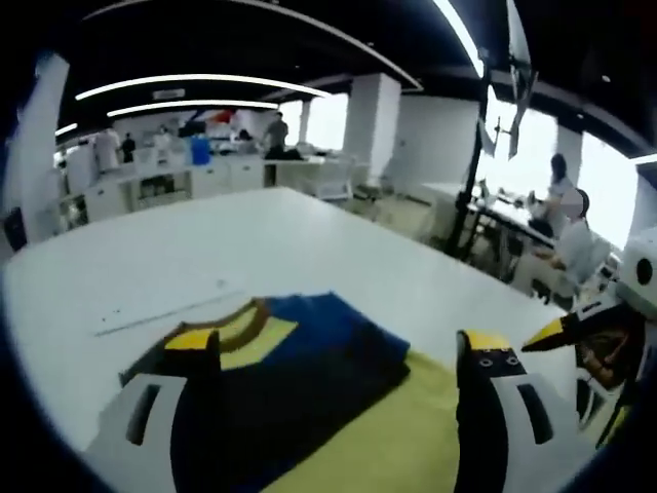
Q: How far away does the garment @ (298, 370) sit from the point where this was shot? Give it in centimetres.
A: Looks like 20.4 cm.
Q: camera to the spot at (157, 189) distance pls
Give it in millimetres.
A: About 3189 mm.
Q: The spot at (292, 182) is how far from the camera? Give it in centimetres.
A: 312.4 cm from the camera.
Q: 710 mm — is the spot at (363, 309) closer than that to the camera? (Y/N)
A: Y.
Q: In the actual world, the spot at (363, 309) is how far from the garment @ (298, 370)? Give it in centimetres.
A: ~14.2 cm
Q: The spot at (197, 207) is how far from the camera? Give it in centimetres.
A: About 63.2 cm.
